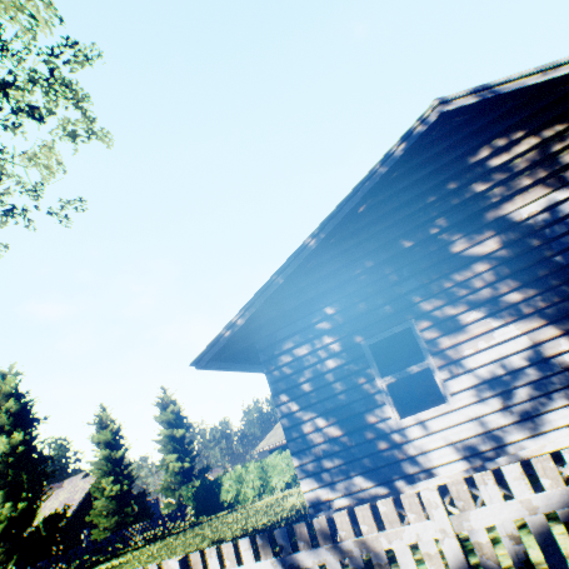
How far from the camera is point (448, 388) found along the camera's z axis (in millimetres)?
6438

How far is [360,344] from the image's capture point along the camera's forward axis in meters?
7.29

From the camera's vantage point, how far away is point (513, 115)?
22.9 ft

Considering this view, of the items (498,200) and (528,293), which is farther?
(498,200)

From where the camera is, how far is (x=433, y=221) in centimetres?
719

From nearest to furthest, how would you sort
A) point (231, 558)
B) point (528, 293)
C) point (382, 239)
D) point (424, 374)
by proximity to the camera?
point (231, 558)
point (528, 293)
point (382, 239)
point (424, 374)

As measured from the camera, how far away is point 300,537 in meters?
3.17

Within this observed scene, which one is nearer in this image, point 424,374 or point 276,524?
point 276,524

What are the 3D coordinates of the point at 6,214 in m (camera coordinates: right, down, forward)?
(-10.13, -2.51, 14.99)

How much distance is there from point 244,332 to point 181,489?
34.1 metres

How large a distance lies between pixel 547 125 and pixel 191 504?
36088mm

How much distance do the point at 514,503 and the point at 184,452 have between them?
130 ft

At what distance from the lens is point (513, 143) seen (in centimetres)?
686

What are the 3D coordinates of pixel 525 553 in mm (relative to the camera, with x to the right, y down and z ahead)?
(1564, 1744, 2471)

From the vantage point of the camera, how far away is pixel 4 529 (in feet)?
74.4

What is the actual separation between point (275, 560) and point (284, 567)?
0.09 m

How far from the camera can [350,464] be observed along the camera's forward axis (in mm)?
6879

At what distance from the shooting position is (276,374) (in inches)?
313

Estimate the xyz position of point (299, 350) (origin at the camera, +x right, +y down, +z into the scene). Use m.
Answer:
(0.31, 1.33, 7.83)

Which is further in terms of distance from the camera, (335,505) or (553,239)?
(335,505)

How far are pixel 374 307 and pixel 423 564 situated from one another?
4.01m

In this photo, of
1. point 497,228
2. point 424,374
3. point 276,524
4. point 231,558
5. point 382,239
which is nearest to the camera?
point 231,558

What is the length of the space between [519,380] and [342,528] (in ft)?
14.3
